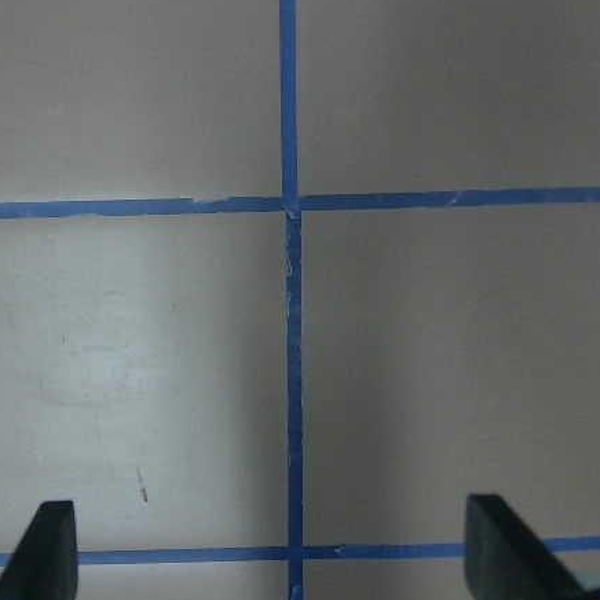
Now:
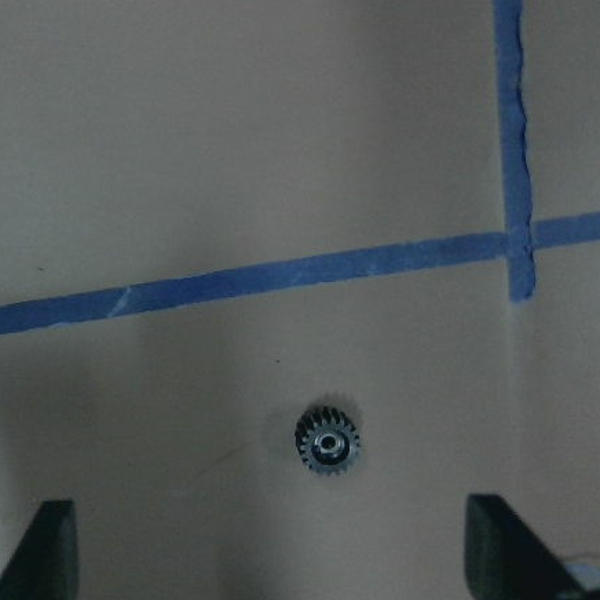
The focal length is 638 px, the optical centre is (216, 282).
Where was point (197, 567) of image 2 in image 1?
[467, 355]
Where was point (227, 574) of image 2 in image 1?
[482, 362]
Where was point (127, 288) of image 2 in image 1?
[458, 191]
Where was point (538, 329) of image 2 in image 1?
out of view
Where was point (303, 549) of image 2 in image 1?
[527, 354]
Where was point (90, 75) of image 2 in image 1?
[460, 79]
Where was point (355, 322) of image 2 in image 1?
[575, 227]
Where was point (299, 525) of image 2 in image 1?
[527, 339]
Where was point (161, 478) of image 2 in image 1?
[457, 300]
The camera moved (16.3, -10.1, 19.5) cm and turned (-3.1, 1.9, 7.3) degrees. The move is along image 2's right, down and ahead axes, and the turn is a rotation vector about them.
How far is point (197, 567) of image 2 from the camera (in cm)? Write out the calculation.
Same point in image 1: (467, 355)
Lens distortion: small
With the camera's turn undone = (467, 355) rotated by (3.1, -1.9, -7.3) degrees = (447, 289)
Shift in y = 289 - 567 = -278 px
Pixels from centre = 289 - 282 = 7 px
Depth = (focal length * move down - pixels from centre * move ahead) / shift = (638 * (-10.1) - 7 * 19.5) / (-278) = (-6443.8 - 136.5) / (-278) = -6580.3 / (-278) = 23.7 cm
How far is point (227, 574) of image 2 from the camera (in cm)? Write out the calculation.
Same point in image 1: (482, 362)
Lens distortion: small
With the camera's turn undone = (482, 362) rotated by (3.1, -1.9, -7.3) degrees = (462, 294)
Shift in y = 294 - 574 = -280 px
Pixels from centre = 294 - 282 = 12 px
Depth = (focal length * move down - pixels from centre * move ahead) / shift = (638 * (-10.1) - 12 * 19.5) / (-280) = (-6443.8 - 234) / (-280) = -6677.8 / (-280) = 23.8 cm
